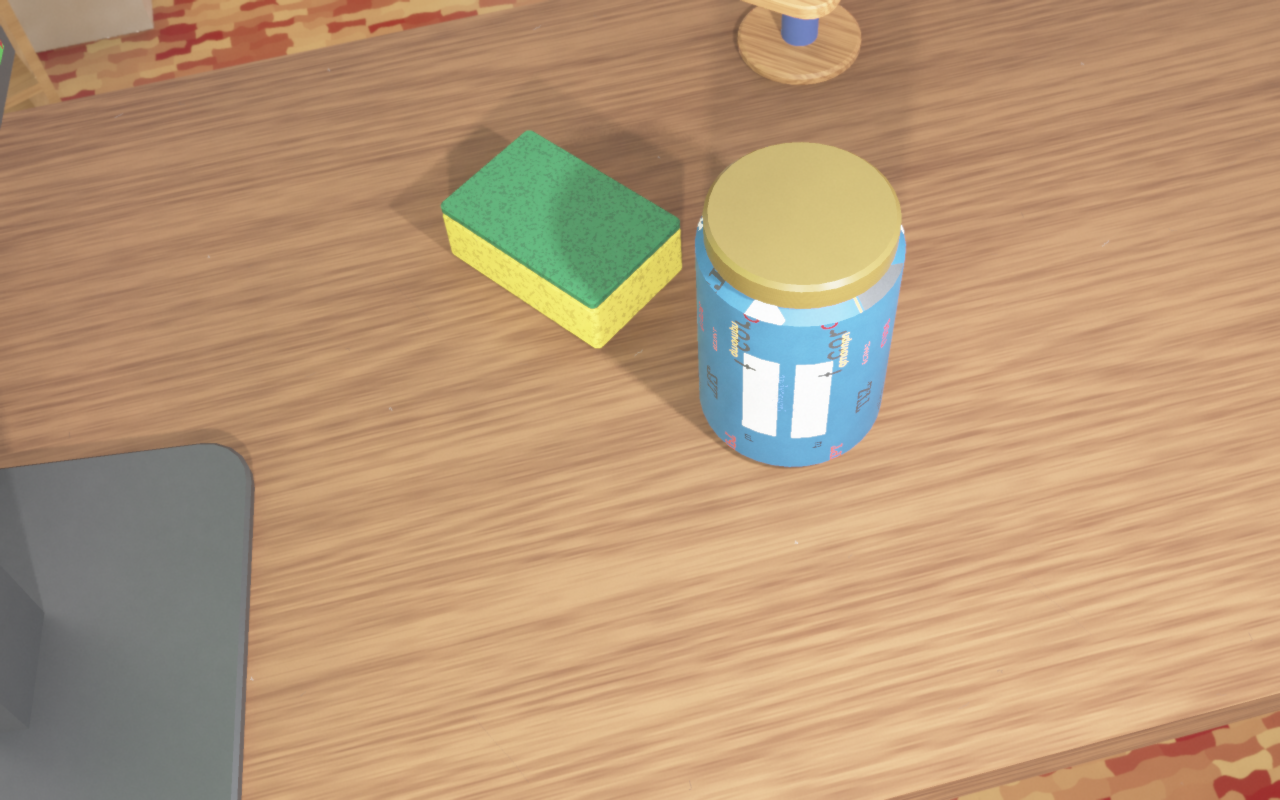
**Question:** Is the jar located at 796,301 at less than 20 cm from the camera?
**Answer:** No

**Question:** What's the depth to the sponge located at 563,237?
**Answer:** Approximately 70.4 cm.

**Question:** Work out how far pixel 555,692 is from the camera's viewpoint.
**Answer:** Approximately 61.2 cm.

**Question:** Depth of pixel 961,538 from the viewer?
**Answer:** About 64.3 cm from the camera.

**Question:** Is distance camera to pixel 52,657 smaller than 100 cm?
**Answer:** Yes

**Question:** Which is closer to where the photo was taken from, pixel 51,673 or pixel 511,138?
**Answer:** The closer one is pixel 51,673.

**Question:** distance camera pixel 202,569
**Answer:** Somewhere near 64.2 cm.

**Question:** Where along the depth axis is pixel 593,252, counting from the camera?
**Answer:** Roughly 69.7 cm.

